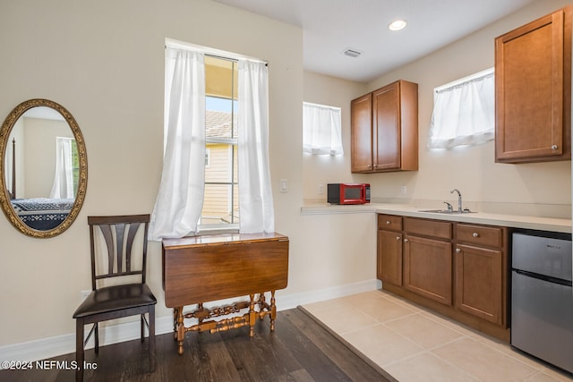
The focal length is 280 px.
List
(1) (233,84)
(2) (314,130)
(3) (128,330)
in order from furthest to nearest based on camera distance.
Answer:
(2) (314,130)
(1) (233,84)
(3) (128,330)

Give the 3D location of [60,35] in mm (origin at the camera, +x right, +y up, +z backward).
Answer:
(-1584, 1092, -1951)

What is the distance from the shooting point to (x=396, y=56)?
337 cm

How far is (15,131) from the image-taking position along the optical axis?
185 centimetres

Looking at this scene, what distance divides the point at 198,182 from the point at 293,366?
5.06 feet

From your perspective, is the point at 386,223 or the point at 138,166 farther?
the point at 386,223

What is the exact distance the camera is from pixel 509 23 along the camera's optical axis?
8.37 feet

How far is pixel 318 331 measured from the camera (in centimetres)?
229

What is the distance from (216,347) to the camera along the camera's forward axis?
6.78 feet

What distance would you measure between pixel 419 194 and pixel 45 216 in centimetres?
364

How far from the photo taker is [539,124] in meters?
2.09

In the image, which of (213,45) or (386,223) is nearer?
(213,45)

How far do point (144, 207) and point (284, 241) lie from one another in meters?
1.13

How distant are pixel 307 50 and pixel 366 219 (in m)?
2.07

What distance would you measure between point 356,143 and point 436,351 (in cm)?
271

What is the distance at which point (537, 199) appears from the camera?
93.4 inches

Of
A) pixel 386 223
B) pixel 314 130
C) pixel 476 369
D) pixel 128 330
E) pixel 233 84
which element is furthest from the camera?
pixel 314 130

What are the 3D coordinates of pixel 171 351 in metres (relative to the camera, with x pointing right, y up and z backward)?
(-0.83, -1.15, -2.01)

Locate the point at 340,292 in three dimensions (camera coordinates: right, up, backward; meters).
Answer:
(0.58, -1.10, -3.00)

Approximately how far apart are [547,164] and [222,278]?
2.79 meters

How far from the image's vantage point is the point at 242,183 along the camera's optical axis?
8.20 ft

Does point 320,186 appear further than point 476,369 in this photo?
Yes

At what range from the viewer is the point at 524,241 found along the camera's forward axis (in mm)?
1925
